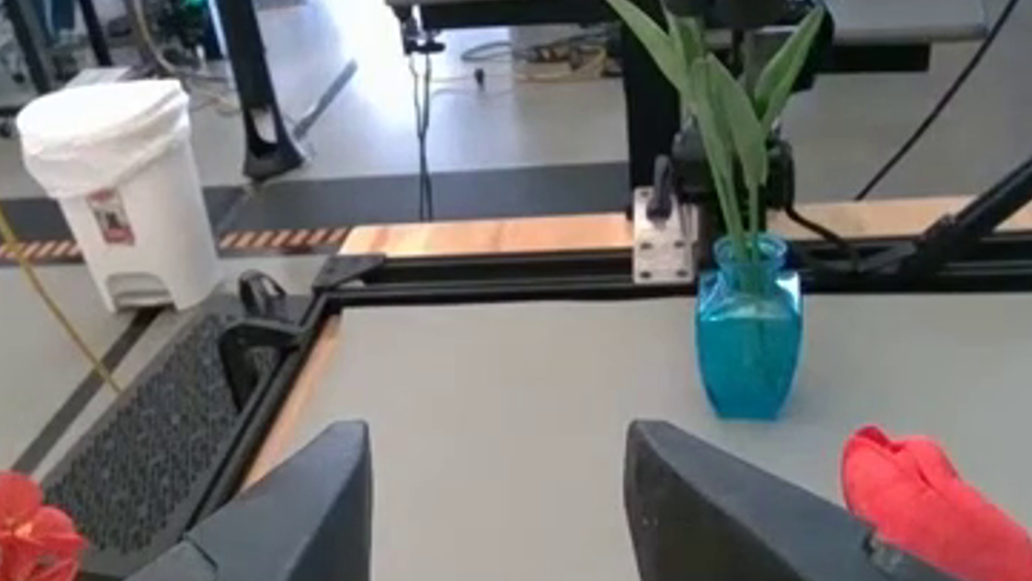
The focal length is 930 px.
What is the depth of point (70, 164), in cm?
236.3
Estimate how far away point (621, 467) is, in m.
0.629
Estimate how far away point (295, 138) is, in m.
3.532
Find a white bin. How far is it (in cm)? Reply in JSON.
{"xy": [107, 133], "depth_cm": 232.8}
